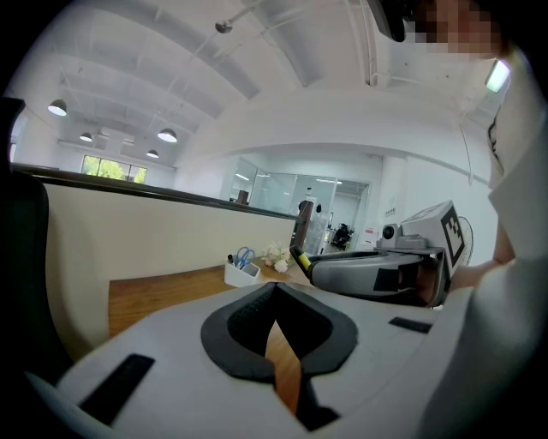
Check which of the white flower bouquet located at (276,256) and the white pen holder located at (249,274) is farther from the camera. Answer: white flower bouquet
